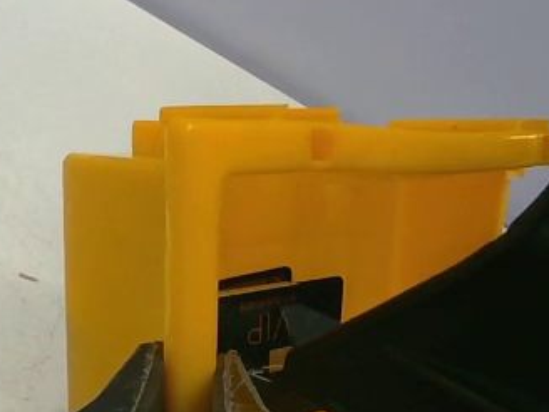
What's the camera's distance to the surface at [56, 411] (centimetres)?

33.3

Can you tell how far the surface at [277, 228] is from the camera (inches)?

9.1

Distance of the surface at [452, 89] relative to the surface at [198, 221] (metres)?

0.758

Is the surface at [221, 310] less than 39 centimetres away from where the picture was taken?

Yes.

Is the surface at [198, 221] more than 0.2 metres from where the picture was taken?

No.

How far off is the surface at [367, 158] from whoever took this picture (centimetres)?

14.8

